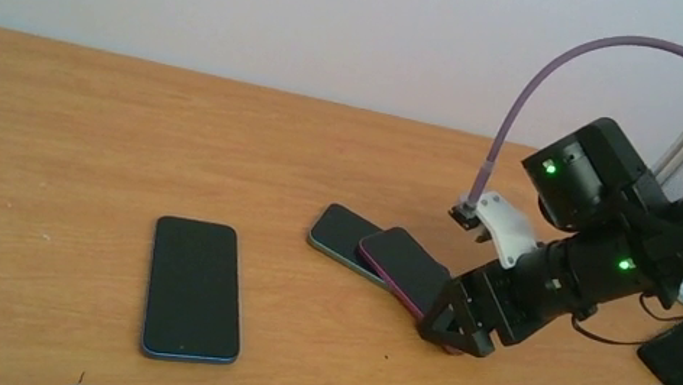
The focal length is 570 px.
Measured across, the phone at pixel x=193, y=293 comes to 6.9 cm.
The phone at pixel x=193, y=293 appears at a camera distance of 44.8 cm.
